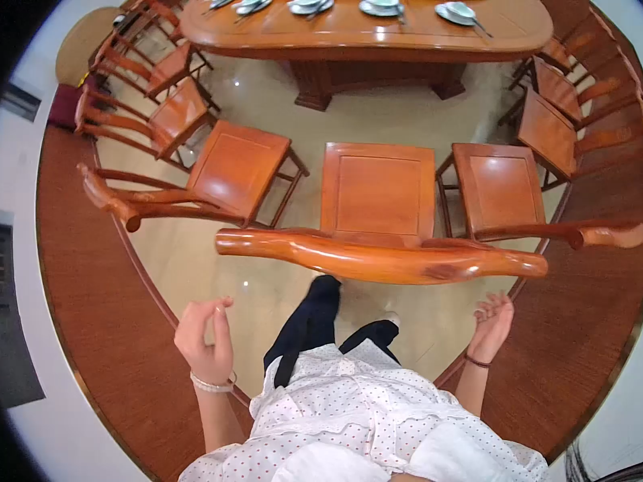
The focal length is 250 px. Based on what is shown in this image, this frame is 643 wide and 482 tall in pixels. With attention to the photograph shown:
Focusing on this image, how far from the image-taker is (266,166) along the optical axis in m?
0.945

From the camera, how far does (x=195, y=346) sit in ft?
0.679

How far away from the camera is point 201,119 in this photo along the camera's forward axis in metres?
1.103

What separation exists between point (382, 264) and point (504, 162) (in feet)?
2.987

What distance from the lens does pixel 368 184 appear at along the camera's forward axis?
0.886 meters

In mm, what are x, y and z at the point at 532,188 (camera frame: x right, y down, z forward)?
(918, -245, 774)

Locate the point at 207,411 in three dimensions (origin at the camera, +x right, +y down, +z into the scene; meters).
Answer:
(-0.155, 0.215, 0.235)

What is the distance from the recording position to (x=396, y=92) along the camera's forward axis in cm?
133.2

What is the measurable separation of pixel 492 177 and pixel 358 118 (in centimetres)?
95.5

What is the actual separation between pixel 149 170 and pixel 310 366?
2062 mm

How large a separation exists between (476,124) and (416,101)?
0.450m

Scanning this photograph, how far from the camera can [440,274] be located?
285 mm

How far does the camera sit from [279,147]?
0.963 metres

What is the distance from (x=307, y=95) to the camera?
128.1cm

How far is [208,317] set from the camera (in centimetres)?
22.0

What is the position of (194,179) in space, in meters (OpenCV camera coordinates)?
(-0.597, -0.283, 1.013)
